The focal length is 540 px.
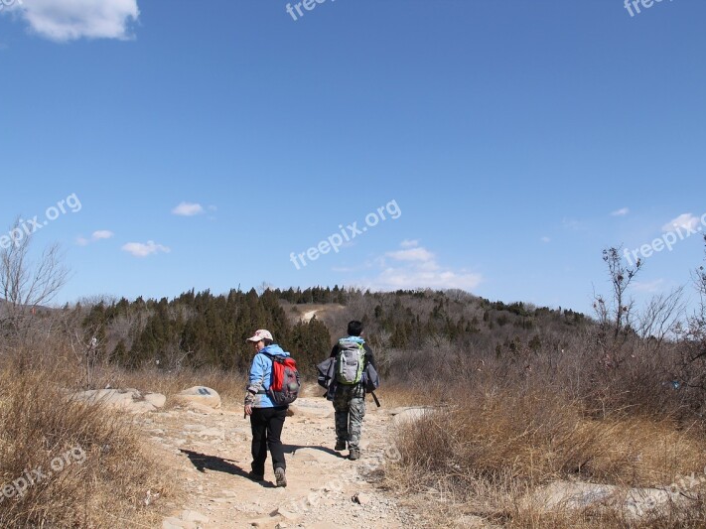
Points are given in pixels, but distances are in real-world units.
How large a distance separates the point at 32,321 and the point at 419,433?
8117 millimetres

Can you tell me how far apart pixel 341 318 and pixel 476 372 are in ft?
207

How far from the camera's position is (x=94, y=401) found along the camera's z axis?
17.4ft

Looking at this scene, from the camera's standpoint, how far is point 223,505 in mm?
4947

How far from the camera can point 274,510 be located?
4.79 meters

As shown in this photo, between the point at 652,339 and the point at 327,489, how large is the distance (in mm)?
8256

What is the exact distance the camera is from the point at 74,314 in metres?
11.9

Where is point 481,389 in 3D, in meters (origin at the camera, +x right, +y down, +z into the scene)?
(1.44, 1.41, 6.04)

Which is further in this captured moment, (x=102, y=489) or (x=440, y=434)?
(x=440, y=434)

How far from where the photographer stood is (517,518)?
4010 mm

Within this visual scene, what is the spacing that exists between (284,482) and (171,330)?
42463 mm

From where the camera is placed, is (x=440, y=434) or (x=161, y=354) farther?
(x=161, y=354)

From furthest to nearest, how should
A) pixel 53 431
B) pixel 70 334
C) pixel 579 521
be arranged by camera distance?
pixel 70 334 > pixel 53 431 > pixel 579 521

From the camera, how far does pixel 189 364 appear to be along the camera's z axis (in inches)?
860

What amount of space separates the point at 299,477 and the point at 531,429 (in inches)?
102

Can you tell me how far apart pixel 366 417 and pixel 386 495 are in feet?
24.9

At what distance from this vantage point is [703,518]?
11.6 ft

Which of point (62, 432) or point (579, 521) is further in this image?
point (62, 432)

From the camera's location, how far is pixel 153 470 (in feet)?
16.5

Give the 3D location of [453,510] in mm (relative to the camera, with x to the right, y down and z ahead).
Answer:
(836, 2051, 4475)

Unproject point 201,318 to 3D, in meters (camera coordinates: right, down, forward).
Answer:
(-14.20, 5.06, 51.14)

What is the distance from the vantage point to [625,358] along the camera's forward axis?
930 centimetres

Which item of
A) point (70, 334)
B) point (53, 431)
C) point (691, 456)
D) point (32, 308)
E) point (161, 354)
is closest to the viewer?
point (53, 431)
